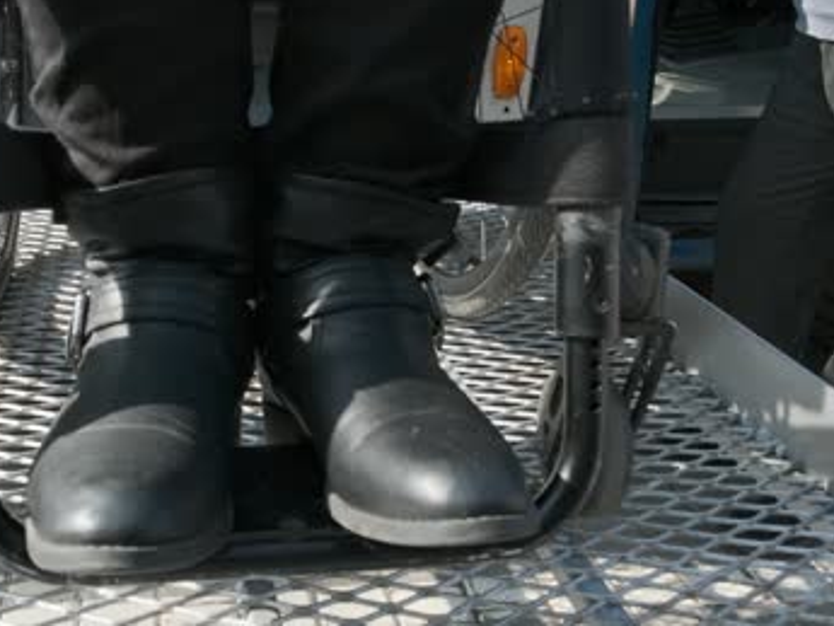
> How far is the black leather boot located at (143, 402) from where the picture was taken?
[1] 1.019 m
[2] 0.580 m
[1]
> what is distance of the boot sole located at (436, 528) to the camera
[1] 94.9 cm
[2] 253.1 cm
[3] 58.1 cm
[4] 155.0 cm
[1]
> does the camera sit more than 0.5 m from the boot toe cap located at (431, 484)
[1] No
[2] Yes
[2]
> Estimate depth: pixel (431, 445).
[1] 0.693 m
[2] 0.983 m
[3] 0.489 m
[2]
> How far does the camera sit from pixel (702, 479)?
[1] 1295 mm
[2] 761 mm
[1]
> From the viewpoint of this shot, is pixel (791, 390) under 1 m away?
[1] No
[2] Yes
[1]
